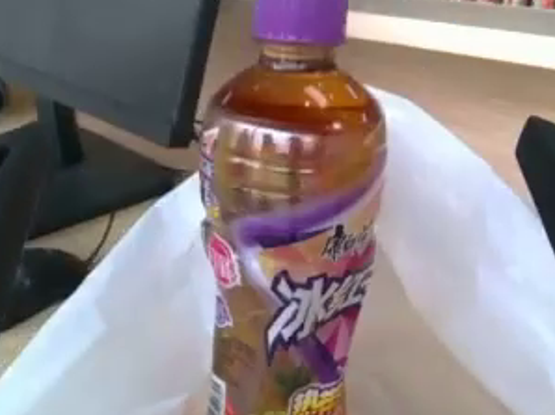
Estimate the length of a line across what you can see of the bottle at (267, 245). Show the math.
Physical span ≈ 5.9 cm
Opposite edges: (203, 245), (375, 245)
Span in pixels = 375 − 203 = 172 px
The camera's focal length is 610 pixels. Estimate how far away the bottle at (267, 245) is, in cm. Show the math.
Distance from the camera = focal length × physical span ÷ span in pixels = 610 × 5.9 ÷ 172 = 20.9 cm
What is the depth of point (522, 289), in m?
0.248
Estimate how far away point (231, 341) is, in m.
0.222
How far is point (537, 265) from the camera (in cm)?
24.6
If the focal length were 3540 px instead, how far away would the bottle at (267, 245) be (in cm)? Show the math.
Distance from the camera = focal length × physical span ÷ span in pixels = 3540 × 5.9 ÷ 172 = 121.4 cm
